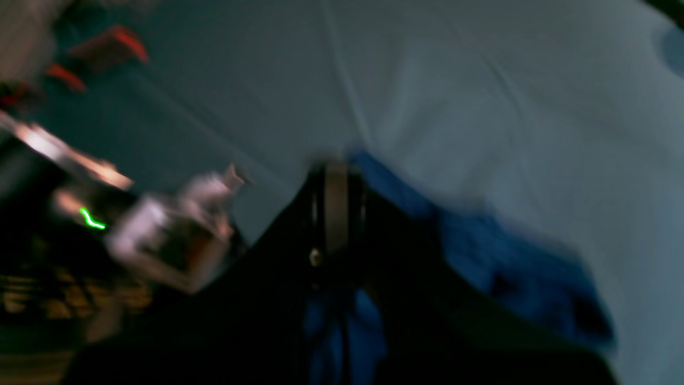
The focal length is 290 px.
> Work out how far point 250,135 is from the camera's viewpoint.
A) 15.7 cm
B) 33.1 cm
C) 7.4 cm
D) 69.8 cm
B)
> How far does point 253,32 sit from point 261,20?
2.5 cm
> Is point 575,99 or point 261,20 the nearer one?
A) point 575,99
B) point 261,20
A)
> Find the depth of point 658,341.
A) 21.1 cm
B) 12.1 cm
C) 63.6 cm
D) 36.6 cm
A)
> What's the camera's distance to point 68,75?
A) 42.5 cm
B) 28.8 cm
A)
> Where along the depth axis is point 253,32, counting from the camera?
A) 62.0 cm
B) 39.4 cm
B)
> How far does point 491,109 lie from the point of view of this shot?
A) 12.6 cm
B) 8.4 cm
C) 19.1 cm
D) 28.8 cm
D)
